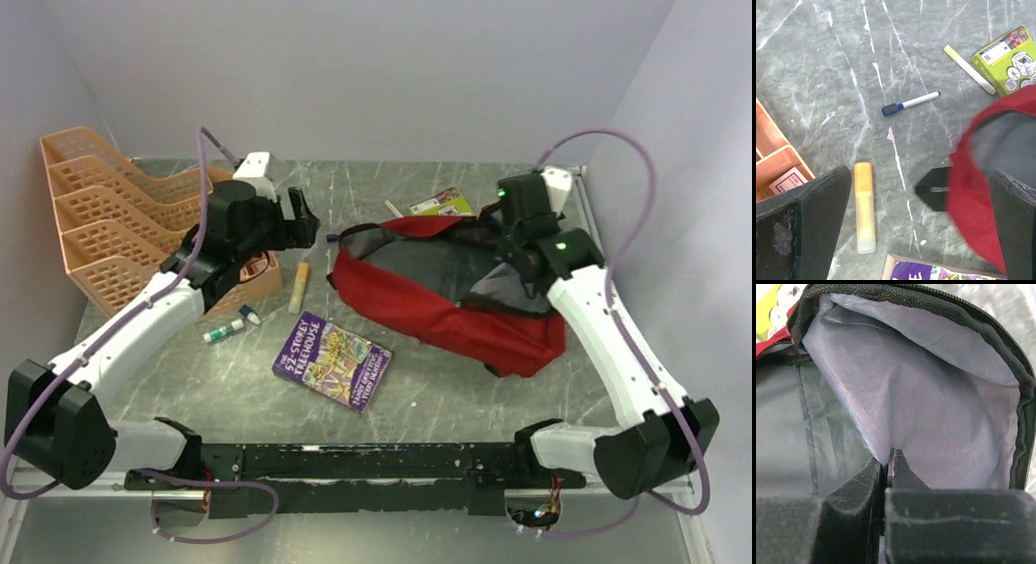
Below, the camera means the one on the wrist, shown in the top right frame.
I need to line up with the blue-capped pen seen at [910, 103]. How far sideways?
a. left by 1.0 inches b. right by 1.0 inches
a
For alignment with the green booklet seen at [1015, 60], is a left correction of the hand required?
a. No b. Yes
a
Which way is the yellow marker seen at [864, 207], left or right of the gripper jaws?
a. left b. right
a
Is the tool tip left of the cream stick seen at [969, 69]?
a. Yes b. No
a
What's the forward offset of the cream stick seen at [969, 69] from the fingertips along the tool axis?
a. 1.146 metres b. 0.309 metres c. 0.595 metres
b
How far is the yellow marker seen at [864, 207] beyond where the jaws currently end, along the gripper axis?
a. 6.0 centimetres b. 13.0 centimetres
a
